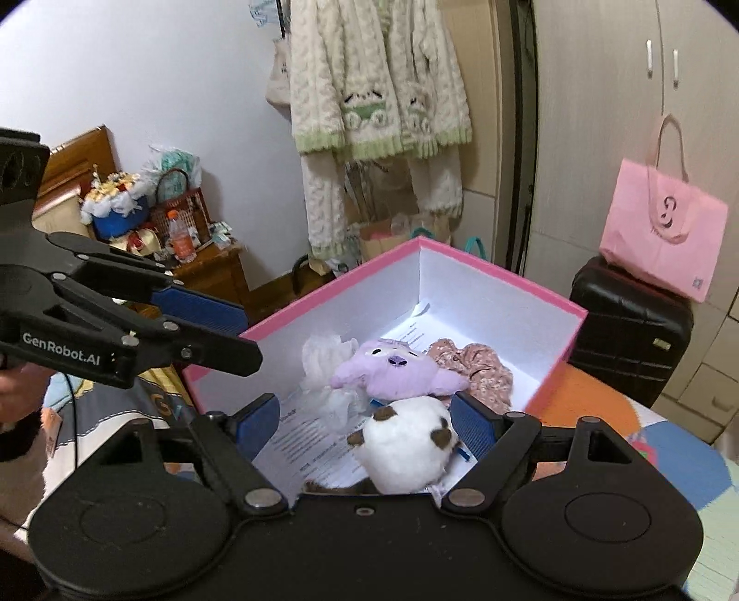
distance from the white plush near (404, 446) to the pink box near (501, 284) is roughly 7.5 inches
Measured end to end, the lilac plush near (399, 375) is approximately 3.7 inches.
